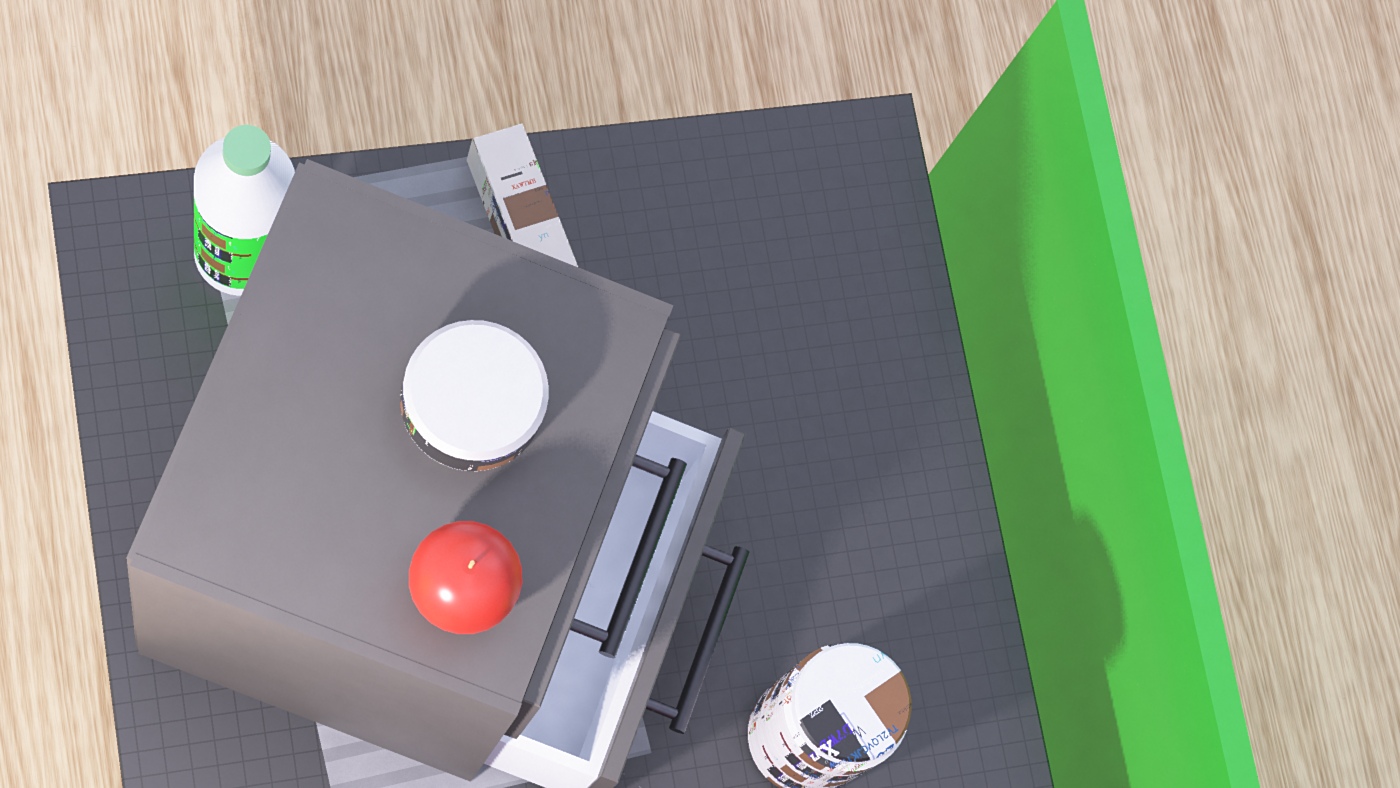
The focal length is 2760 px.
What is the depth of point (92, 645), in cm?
244.5
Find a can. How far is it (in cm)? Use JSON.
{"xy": [474, 395], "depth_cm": 160.9}
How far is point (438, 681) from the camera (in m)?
1.596
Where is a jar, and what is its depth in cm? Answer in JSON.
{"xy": [830, 718], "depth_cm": 176.9}
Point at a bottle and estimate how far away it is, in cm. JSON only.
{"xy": [236, 204], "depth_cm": 177.6}
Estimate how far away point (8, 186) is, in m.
2.544
